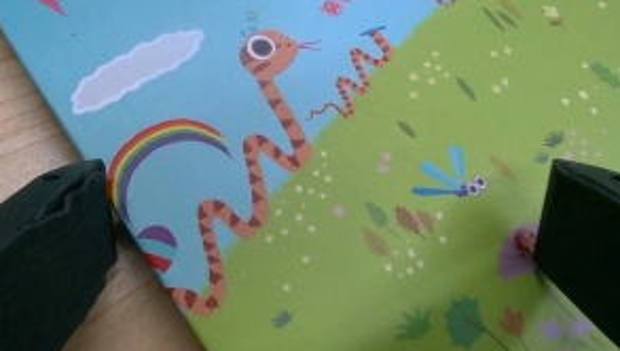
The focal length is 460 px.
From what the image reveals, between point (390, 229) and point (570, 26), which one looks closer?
point (390, 229)

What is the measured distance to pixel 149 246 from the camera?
3.35 inches

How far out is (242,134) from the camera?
92 millimetres

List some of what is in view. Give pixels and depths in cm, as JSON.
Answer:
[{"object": "green cover", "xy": [424, 216], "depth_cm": 9.4}]

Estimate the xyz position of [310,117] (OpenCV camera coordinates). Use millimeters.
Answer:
(0, -12, 95)

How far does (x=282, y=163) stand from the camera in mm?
91

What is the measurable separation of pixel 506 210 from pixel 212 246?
60 mm

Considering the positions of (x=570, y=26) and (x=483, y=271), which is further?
(x=570, y=26)

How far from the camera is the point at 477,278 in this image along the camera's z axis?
9.2cm

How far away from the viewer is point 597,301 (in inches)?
3.08

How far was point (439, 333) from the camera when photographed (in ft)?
0.288

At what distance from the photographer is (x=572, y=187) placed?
0.081 metres

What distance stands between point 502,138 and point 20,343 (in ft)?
0.313

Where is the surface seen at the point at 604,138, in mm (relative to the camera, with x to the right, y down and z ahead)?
(65, -8, 106)

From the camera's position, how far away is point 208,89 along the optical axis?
0.093 m

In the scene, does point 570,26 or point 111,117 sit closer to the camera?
point 111,117

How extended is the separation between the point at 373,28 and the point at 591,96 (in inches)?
2.07

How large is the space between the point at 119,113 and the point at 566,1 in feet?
0.362
